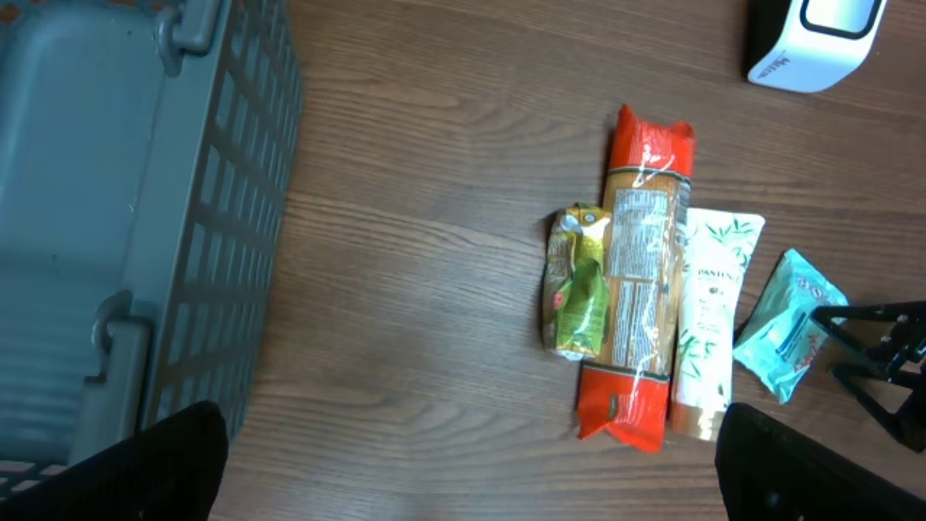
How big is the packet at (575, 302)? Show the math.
Actual size: about 12.8 cm
Edges: (574, 359), (577, 204)
Size in pixels = sqrt((577 - 574)^2 + (359 - 204)^2) = 155 px
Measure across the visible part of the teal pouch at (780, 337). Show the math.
Actual size: about 12.0 cm
Edges: (758, 375), (820, 272)
Size in pixels = sqrt((820 - 758)^2 + (375 - 272)^2) = 120 px
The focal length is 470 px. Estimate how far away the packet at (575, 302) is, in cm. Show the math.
Distance from the camera = focal length * actual size / size in pixels = 470 * 12.8 / 155 = 38.8 cm
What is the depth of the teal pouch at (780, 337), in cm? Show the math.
Distance from the camera = focal length * actual size / size in pixels = 470 * 12.0 / 120 = 47.0 cm
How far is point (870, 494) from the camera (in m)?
0.06
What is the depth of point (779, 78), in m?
0.47
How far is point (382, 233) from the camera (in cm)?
43.4
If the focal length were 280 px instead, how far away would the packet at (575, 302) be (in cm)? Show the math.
Distance from the camera = focal length * actual size / size in pixels = 280 * 12.8 / 155 = 23.1 cm
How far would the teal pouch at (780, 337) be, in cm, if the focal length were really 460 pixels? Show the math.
Distance from the camera = focal length * actual size / size in pixels = 460 * 12.0 / 120 = 46.0 cm
